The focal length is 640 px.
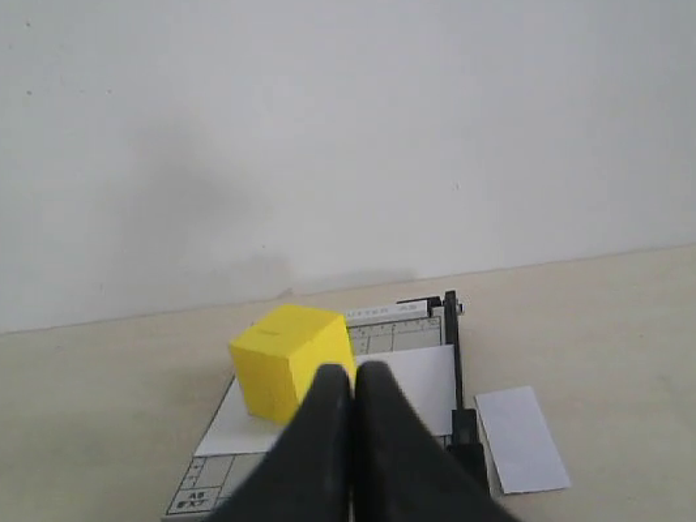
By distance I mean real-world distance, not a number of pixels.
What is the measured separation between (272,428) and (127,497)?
0.124 m

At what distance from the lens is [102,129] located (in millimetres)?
676

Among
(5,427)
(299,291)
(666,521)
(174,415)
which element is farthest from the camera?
(299,291)

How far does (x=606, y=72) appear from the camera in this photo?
592 mm

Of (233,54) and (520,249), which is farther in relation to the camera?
(520,249)

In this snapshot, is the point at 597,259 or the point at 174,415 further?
the point at 597,259

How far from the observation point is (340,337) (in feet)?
1.497

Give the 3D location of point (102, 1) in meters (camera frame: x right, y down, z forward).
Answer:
(-0.237, -0.251, 0.621)

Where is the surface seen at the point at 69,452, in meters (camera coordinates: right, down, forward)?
(-0.230, 0.158, 0.548)

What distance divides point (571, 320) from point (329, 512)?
53.8 cm

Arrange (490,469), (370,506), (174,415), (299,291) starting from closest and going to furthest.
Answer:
(370,506) < (490,469) < (174,415) < (299,291)

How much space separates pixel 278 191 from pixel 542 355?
0.316 metres

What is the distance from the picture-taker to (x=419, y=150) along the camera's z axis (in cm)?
64.4

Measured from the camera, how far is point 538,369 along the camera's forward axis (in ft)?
1.695

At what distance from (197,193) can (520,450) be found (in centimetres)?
42.7

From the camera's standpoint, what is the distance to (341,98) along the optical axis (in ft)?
2.073

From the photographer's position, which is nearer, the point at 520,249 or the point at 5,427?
the point at 5,427

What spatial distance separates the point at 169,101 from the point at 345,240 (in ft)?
0.762

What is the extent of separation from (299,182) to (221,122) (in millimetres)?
100

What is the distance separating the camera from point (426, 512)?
0.072 m

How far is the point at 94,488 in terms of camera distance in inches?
19.59

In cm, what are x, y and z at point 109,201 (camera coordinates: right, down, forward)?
(-26.3, -6.6, 71.1)

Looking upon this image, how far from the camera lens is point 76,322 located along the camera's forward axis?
78.6cm
